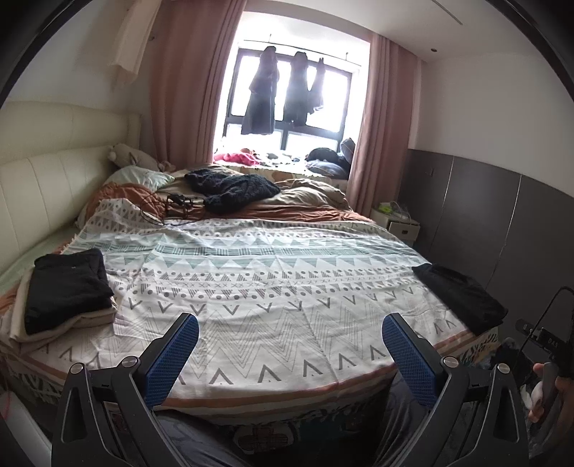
**Question:** Out of the surface at (x=207, y=225) and the surface at (x=204, y=256), which one is the farther away?
**Answer:** surface at (x=207, y=225)

**Question:** Let me know whether the surface at (x=214, y=176) is farther from the camera than 600 millimetres.
**Answer:** Yes.

**Question:** Which of the patterned bedspread at (x=273, y=287) and the surface at (x=215, y=299) is at the front, depth-wise?
**Answer:** surface at (x=215, y=299)

**Question:** Let me know the depth of the folded black garment at (x=461, y=296). Answer in mm. Number only.
**Answer:** 569

**Question:** which one closer to camera, the surface at (x=343, y=218) or the surface at (x=275, y=103)?
**Answer:** surface at (x=343, y=218)

